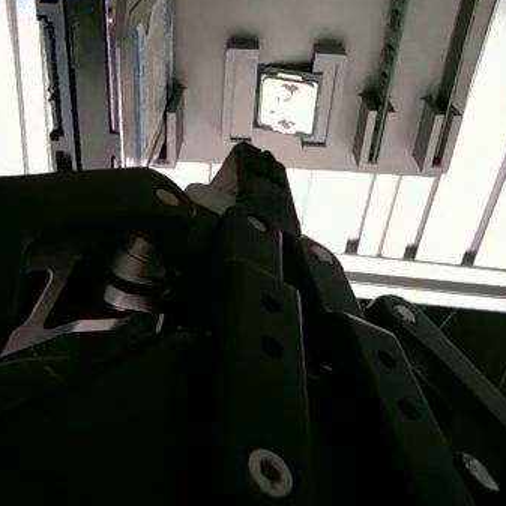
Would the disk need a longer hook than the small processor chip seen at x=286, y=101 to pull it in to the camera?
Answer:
No.
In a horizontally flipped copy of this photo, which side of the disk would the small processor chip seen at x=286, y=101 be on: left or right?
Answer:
Left.
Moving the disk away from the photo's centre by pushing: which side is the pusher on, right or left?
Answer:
Right.
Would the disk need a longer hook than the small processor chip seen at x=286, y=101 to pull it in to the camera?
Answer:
No.
